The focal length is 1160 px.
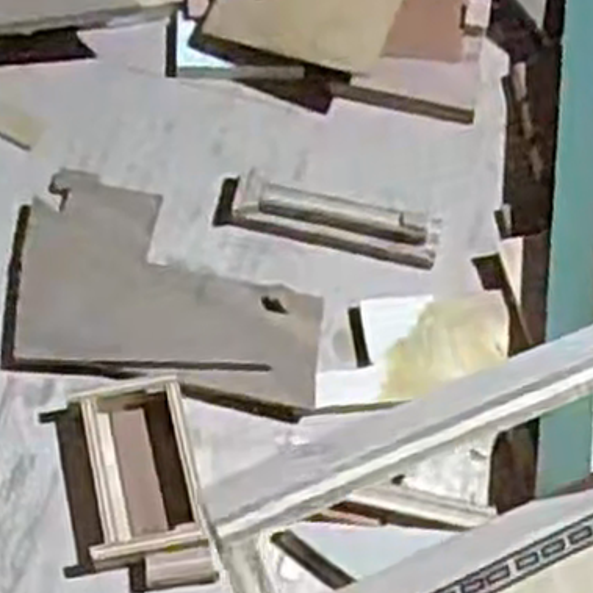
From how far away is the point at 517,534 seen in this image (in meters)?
0.272

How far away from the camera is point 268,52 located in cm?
90.7

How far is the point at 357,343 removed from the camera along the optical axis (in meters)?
0.833

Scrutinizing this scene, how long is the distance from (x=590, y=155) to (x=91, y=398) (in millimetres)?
398

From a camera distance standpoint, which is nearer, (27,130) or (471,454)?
(471,454)

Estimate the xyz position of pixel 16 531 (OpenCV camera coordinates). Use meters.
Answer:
(-0.184, 0.155, 0.762)

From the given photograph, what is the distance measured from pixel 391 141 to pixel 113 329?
0.874 feet

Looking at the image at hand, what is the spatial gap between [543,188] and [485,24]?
0.160 meters

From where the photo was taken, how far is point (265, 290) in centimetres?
85.0

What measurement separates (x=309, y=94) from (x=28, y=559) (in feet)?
1.379

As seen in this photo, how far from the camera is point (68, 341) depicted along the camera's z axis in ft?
2.708

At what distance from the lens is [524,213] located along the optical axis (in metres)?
0.881

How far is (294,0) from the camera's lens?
2.980ft

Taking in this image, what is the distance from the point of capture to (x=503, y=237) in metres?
0.879

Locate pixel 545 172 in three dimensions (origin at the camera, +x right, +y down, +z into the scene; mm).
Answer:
(190, -94, 892)

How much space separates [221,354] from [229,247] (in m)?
0.087

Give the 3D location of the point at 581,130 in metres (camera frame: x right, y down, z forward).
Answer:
(0.210, -0.122, 0.865)

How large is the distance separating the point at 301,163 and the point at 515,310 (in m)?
0.200

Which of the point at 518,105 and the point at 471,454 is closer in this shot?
the point at 471,454

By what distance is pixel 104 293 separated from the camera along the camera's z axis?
84.4 centimetres

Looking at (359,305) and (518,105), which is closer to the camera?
(359,305)
